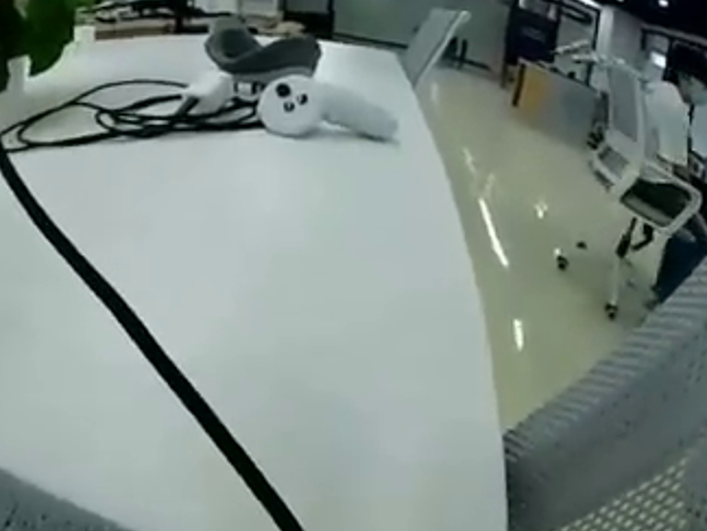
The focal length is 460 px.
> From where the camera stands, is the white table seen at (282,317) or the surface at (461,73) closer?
white table seen at (282,317)
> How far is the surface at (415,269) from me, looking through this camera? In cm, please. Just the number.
27.0
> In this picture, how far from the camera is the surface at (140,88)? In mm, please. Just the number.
584
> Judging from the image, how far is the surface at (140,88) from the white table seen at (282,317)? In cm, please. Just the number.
53.6
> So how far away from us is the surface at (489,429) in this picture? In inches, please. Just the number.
7.1
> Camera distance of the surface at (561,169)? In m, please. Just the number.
3.759
